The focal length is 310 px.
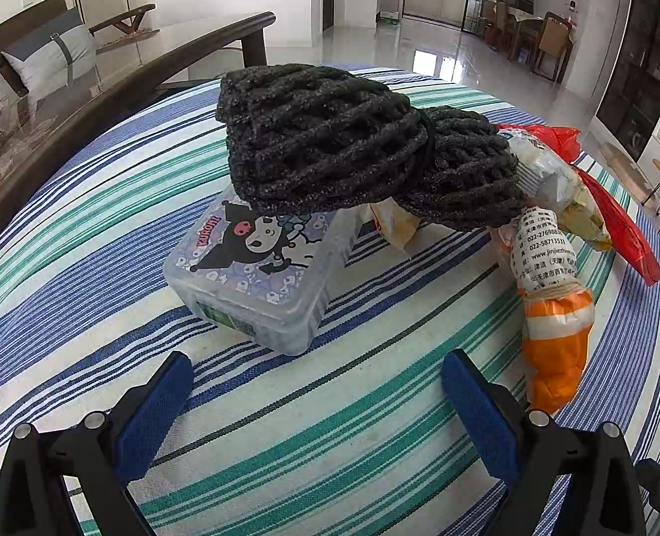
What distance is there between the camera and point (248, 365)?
0.11m

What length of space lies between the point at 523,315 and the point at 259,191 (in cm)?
13.2

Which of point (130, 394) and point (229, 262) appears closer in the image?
point (130, 394)

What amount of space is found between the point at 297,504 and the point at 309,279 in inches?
3.11

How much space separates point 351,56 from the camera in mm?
1801

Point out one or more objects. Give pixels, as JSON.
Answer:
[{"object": "black foam net", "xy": [349, 149]}, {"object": "clear plastic box", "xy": [259, 268]}]

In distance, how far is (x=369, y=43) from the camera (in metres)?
2.14

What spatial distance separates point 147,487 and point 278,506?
51 millimetres

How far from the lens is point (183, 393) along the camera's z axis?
96 millimetres

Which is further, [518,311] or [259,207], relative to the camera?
[518,311]

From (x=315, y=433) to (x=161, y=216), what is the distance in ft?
0.47

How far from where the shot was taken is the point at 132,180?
0.588ft

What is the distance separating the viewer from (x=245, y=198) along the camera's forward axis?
85mm

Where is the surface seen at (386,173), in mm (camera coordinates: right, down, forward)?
(17, -27, 85)

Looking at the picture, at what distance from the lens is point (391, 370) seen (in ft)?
0.37

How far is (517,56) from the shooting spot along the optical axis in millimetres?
2571

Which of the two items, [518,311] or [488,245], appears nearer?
[518,311]

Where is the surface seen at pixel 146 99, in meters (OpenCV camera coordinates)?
(-0.245, -0.230, 0.312)
